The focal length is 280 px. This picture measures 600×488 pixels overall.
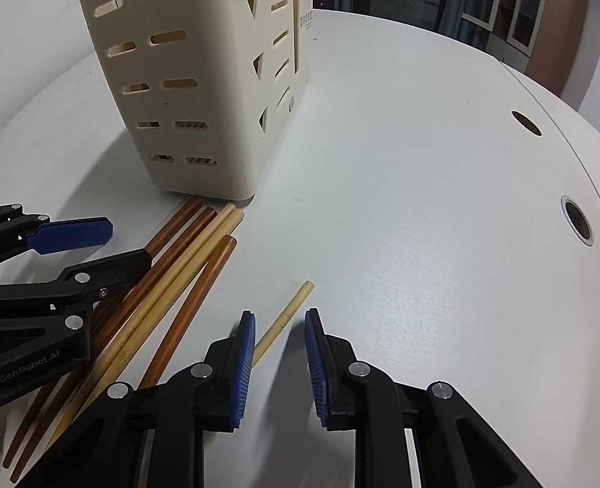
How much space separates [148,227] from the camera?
0.150m

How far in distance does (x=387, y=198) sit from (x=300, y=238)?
6.4cm

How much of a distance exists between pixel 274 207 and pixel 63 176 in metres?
0.207

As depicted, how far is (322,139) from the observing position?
0.199 metres

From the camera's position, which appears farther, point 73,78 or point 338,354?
point 73,78

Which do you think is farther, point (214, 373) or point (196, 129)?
point (196, 129)

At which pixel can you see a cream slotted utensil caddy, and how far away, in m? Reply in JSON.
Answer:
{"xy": [199, 80], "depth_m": 0.099}

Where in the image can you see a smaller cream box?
[305, 17]

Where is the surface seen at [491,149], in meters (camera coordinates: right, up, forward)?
(0.192, 0.094, 0.216)

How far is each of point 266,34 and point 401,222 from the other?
0.432 ft

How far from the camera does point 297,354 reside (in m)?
0.121

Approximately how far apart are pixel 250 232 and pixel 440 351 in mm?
121

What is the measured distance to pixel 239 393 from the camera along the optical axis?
0.074 m

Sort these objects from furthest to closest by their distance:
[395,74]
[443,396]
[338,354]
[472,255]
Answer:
[395,74] > [472,255] > [338,354] > [443,396]

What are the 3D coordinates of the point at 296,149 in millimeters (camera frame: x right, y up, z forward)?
(-2, 68, 191)

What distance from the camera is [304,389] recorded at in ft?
0.369

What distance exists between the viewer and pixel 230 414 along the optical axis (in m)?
0.064

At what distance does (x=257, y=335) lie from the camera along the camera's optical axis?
0.405 feet

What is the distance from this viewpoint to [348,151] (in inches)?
7.57
